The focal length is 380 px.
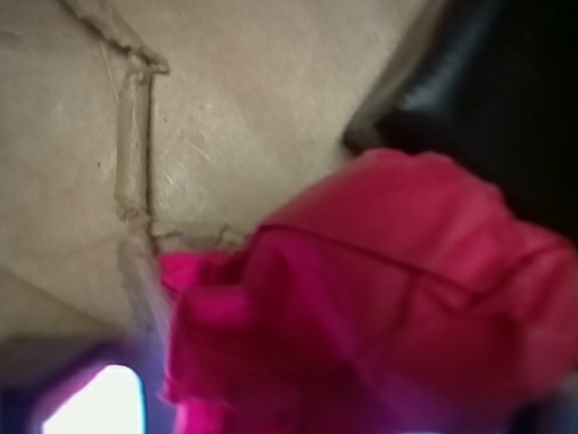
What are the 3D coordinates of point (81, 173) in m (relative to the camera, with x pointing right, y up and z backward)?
(-0.037, 0.008, -0.063)

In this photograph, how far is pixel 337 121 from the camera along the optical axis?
0.072 metres

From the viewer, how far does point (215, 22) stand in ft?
0.222

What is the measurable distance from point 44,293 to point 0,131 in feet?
0.100

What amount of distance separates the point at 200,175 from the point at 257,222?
0.013m

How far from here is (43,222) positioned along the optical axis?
0.062 metres

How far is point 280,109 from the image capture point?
0.229 feet

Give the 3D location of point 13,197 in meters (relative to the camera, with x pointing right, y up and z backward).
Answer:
(-0.050, 0.004, -0.062)

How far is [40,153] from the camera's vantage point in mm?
62

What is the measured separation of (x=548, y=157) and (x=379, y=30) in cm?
3.8

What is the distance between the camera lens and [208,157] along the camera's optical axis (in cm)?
6.8

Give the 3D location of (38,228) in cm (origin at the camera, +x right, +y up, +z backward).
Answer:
(-4.5, -0.2, -6.2)

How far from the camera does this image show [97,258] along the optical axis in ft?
0.208

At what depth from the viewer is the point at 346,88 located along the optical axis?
72 millimetres

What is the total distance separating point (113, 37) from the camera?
0.064m

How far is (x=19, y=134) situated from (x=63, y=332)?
0.037 m

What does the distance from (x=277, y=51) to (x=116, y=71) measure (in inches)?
1.15

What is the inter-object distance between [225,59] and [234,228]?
0.101 ft
